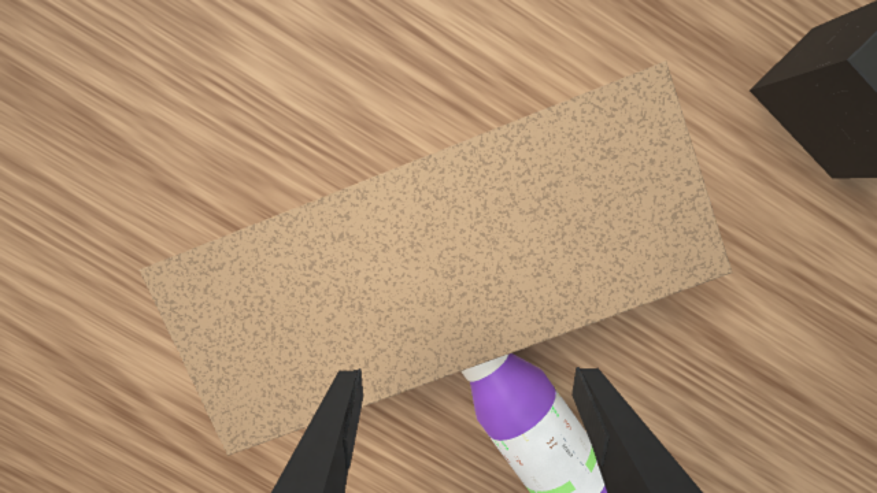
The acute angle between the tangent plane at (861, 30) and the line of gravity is 0 degrees.
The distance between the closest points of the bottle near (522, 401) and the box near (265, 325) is 6 millimeters.
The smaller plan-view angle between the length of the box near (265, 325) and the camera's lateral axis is 21 degrees.
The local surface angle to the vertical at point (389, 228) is 90 degrees.
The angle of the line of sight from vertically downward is 8 degrees.
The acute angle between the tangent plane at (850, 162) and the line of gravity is 0 degrees.
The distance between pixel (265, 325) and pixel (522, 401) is 138 millimeters.
